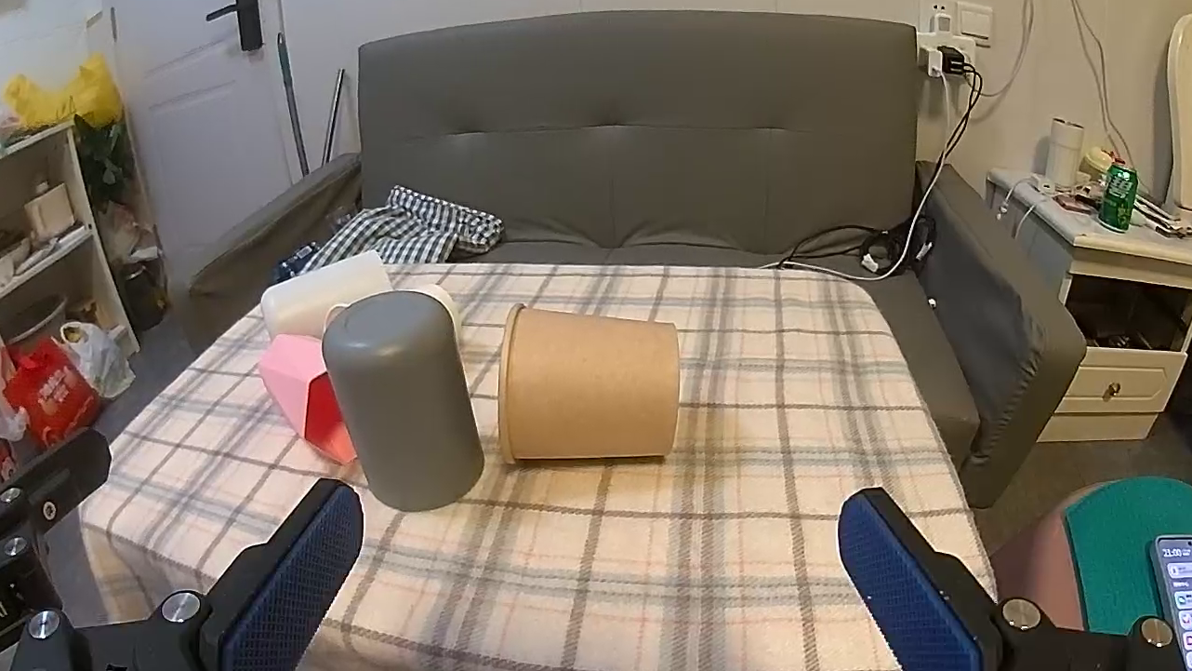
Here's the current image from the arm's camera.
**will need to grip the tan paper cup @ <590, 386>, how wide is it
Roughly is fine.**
Approximately 9 cm

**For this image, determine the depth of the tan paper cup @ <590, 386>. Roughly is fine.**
Approximately 28 cm

